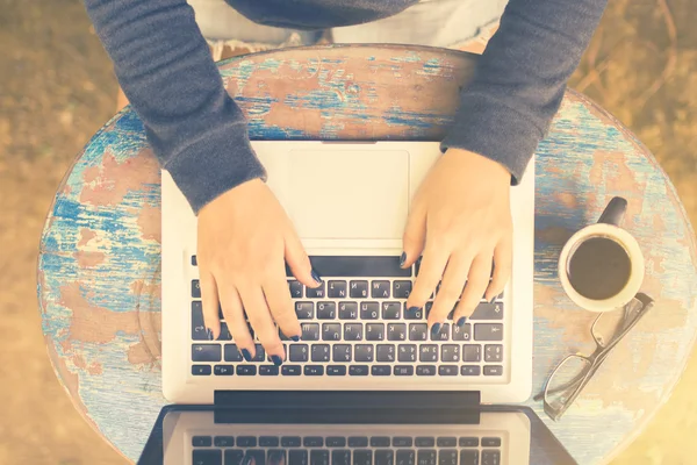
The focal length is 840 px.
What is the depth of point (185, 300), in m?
0.728
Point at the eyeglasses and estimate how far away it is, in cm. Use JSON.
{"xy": [590, 364], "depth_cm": 74.4}
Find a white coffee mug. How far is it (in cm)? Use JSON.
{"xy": [602, 263], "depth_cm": 71.4}
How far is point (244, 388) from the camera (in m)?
0.733
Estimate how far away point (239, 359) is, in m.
0.731
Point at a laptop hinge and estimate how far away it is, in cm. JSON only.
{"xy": [346, 400], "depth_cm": 72.9}
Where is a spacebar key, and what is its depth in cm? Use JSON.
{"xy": [357, 266], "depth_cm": 72.5}
